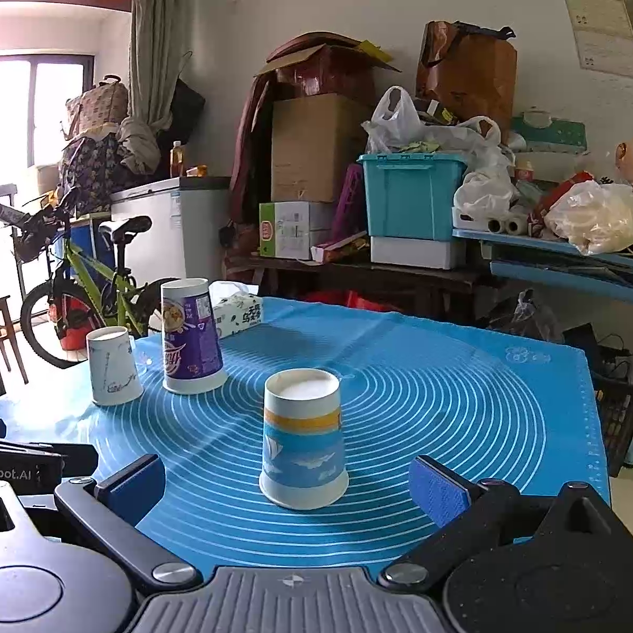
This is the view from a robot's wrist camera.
Prompt: If a gradient fades the image to black at its top edge, which of the cup at <304, 465> or the bicycle at <60, 296> would be dimmed more? Return JSON.
Response: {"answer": "the bicycle"}

Prompt: If the picture were mirrored horizontally, on which side of the bicycle at <60, 296> would the cup at <304, 465> show up, left or right? Return JSON.
Response: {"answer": "left"}

Prompt: If you cut the photo vertically between the bicycle at <60, 296> and the cup at <304, 465>, would the cup at <304, 465> be on the right-hand piece? Return JSON.
Response: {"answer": "yes"}

